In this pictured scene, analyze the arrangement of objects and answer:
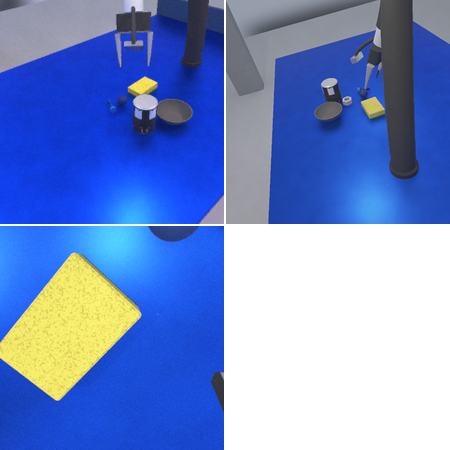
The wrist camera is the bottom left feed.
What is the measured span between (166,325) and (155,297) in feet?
0.09

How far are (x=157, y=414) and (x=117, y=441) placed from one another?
0.05 metres

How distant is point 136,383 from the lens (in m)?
0.23

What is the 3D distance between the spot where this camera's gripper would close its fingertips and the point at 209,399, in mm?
169

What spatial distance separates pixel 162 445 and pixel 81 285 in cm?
18.3

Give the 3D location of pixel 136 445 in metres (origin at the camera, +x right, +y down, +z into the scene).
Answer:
(0.026, 0.112, 0.252)

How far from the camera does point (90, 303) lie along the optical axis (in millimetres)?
177

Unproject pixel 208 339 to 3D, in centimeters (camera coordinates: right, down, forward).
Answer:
(8.5, 0.1, 21.4)

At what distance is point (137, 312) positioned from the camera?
0.18 metres

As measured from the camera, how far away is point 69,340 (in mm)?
186

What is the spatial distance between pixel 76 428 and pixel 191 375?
12.7 centimetres

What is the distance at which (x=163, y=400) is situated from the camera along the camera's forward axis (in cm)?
23.4

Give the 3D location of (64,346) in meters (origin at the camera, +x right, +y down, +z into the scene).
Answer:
(-0.037, 0.006, 0.187)

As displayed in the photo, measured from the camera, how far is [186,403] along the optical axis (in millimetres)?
234

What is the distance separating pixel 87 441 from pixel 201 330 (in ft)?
0.52

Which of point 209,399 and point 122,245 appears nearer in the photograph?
point 122,245

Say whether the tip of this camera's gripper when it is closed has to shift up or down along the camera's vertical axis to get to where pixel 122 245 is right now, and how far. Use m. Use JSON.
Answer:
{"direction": "up", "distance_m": 0.089}

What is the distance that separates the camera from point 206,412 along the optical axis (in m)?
0.24

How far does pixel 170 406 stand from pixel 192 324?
8.4 cm

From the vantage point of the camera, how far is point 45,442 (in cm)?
25.4

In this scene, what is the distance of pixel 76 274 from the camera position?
0.17m
